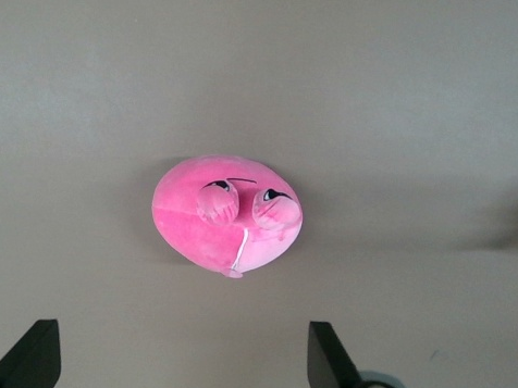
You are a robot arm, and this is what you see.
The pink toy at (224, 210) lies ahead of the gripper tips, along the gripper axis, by 26 cm.
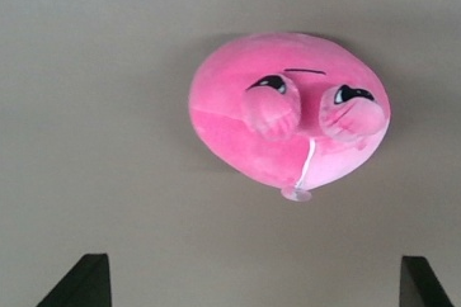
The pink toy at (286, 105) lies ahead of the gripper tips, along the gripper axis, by 19 cm.
